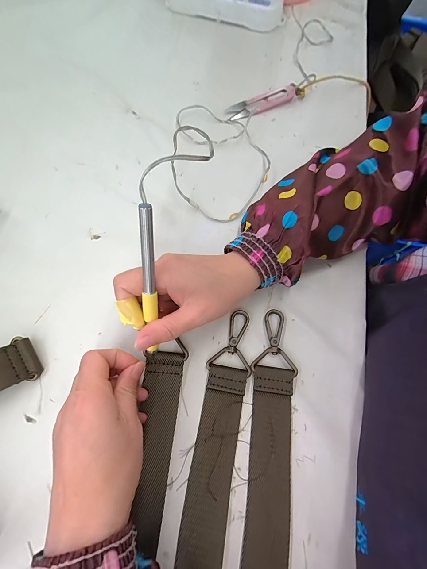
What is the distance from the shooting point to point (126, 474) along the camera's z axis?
0.551 feet

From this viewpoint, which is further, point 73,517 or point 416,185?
point 416,185

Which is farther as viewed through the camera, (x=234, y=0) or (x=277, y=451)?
(x=234, y=0)

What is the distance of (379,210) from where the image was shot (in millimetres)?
236

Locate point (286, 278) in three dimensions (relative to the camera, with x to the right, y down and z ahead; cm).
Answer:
(7.1, -0.6, 25.3)

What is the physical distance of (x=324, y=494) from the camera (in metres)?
0.21

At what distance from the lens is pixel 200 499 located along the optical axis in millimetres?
214

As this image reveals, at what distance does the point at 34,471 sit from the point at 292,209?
0.32m

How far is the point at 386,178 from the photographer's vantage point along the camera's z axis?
22.9cm

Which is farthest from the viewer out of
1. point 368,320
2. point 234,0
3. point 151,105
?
point 234,0

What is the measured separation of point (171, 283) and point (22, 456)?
200 mm

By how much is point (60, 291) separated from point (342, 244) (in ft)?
0.97

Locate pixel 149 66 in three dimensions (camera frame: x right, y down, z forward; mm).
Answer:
(-96, -330, 394)

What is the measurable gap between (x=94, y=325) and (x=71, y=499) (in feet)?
0.47

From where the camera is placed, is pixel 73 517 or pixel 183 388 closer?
pixel 73 517

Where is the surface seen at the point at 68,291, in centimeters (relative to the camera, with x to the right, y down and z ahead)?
(-15.3, 0.8, 27.6)

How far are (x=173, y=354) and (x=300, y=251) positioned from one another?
0.15 meters

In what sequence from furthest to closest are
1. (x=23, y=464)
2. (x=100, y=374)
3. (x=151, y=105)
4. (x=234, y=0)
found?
1. (x=234, y=0)
2. (x=151, y=105)
3. (x=23, y=464)
4. (x=100, y=374)

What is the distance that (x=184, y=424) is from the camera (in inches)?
9.20

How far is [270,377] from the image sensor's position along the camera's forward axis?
0.24m

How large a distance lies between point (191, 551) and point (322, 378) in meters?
0.17

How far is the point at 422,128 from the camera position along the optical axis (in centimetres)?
22.9

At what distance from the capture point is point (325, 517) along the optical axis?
209 millimetres
